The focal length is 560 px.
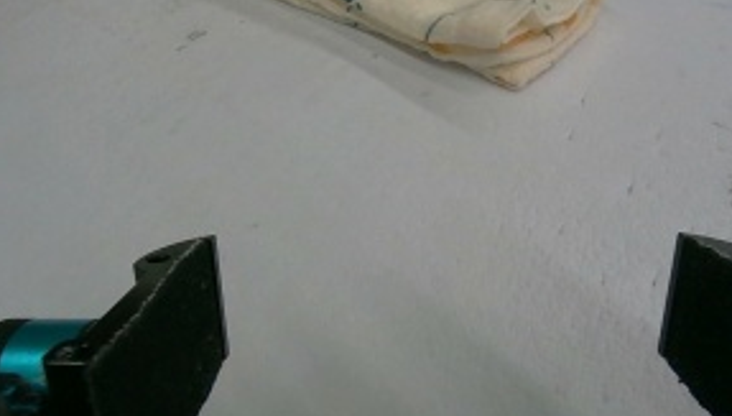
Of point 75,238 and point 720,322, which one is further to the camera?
point 75,238

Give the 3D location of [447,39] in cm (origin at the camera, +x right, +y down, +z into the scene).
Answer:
(2.9, -5.9, 19.8)

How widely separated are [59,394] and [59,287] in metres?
0.12

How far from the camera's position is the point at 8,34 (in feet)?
0.88

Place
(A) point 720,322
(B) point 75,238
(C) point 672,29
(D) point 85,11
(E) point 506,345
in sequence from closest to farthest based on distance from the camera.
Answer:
(A) point 720,322 → (E) point 506,345 → (B) point 75,238 → (C) point 672,29 → (D) point 85,11

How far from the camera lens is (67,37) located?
0.26 metres

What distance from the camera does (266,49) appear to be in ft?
0.77

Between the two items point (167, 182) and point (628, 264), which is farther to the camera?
point (167, 182)

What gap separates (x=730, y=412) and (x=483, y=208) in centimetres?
9.6

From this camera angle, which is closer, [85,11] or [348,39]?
[348,39]

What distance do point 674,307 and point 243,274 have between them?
0.374 ft

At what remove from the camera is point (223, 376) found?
0.14 meters

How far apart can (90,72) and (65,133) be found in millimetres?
37

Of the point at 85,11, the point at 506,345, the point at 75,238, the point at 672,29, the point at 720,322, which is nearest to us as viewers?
the point at 720,322

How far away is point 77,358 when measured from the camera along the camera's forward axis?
2.50 inches

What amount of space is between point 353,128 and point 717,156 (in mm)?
119

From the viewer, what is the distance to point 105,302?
163 mm

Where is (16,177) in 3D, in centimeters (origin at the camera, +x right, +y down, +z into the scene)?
(-12.6, -1.1, 20.4)

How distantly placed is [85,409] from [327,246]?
0.11 m

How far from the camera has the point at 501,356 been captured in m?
0.14

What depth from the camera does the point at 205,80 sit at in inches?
8.95

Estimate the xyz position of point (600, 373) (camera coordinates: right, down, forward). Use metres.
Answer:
(0.057, 0.041, 0.131)

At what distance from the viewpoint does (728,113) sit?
182 millimetres
